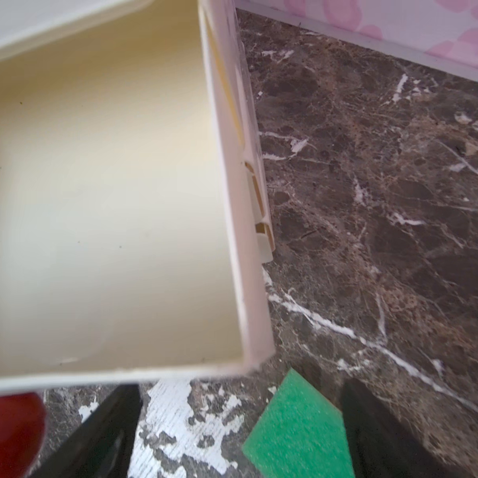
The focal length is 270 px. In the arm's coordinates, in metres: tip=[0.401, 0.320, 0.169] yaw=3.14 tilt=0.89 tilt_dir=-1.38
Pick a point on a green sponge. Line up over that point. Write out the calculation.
Green sponge: pixel (295, 445)
Spot straight below the gripper: (281, 376)
Gap right in the image ≈ 0.010 m
Gap up in the image ≈ -0.044 m
Image right, in the arm's axes = (cos(yaw), sin(yaw)) = (cos(3.14), sin(3.14)) = (-1.000, 0.002)
Image up, in the arm's axes = (-sin(yaw), cos(yaw)) = (-0.002, -1.000)
Move = gap right × image right + gap up × image up = 0.010 × (-1.000, 0.002) + (-0.044) × (-0.002, -1.000) = (-0.010, 0.044) m
New position = tip + move = (0.401, 0.320) + (-0.010, 0.044) = (0.391, 0.364) m
Length of the move = √((-0.010)² + 0.044²) = 0.045 m
Already lined up (within 0.02 m)? 0.045 ≥ 0.02, so no
